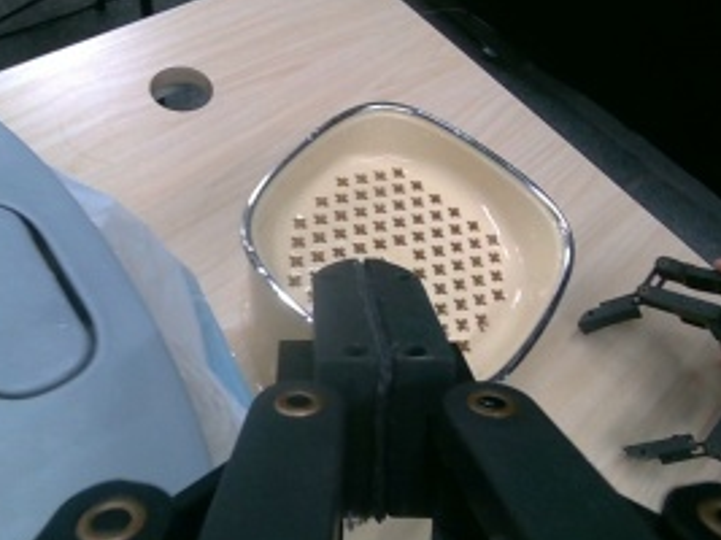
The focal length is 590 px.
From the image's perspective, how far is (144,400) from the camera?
99 mm

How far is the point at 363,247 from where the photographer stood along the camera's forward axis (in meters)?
0.301

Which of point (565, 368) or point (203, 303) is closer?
point (203, 303)

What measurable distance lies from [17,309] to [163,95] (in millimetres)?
405

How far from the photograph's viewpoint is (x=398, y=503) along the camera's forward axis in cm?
8.4

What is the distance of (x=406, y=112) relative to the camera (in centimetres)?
31.7

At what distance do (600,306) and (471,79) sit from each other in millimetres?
243

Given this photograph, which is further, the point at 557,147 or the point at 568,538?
the point at 557,147

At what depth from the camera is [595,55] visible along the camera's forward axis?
1.359m

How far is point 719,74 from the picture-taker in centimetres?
118.9

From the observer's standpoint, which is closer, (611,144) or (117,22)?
(117,22)

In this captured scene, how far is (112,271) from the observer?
111mm

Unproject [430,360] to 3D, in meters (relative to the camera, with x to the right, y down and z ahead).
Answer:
(0.009, 0.012, 0.081)

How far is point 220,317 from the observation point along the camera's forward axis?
14.63 inches

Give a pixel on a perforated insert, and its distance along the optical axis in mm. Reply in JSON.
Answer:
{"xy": [409, 220], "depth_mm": 314}

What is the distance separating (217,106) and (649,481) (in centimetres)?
40.3

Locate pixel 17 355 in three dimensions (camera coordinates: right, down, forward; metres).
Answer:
(-0.058, 0.014, 0.094)

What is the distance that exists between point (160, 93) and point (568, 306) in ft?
1.168
